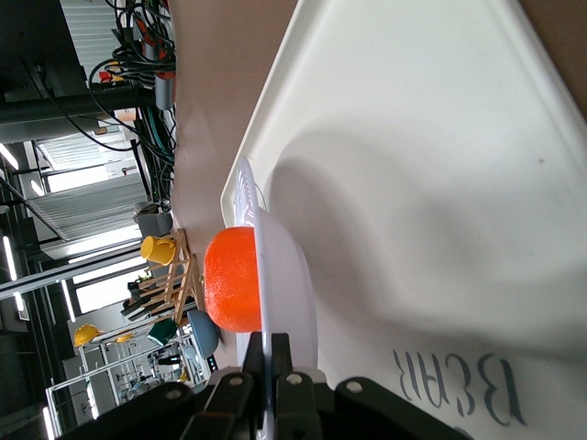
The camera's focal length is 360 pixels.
- distance the orange located at 230,277 and pixel 300,398
- Approximately 3.9 in.
- Can you estimate how far pixel 229,362 is from pixel 399,17?
- Approximately 35.3 in.
- Say which is nearer to the lens: pixel 314,133 or pixel 229,362.
- Pixel 314,133.
- How far is it from pixel 375,217 over to pixel 20,82?
- Approximately 33.0 in.
- Seen from the camera, which is farther off, the orange located at 230,277 or pixel 563,188?
- The orange located at 230,277.
- Pixel 300,398 further away than pixel 399,17?
- Nope.
- What distance separates pixel 20,82 from the camera?
- Approximately 27.8 in.
